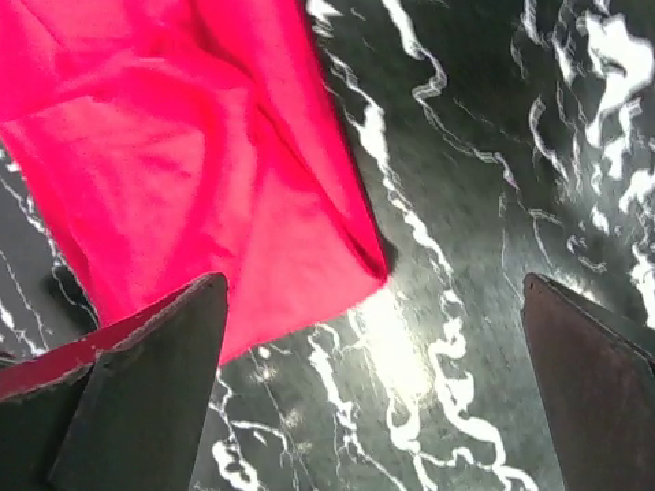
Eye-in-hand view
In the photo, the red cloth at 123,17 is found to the left of the gripper.
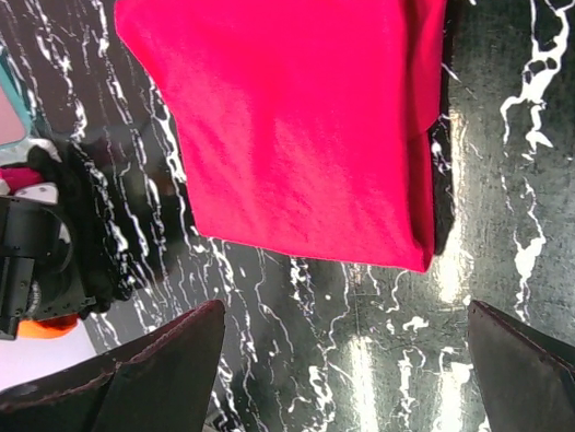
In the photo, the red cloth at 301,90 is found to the left of the gripper.
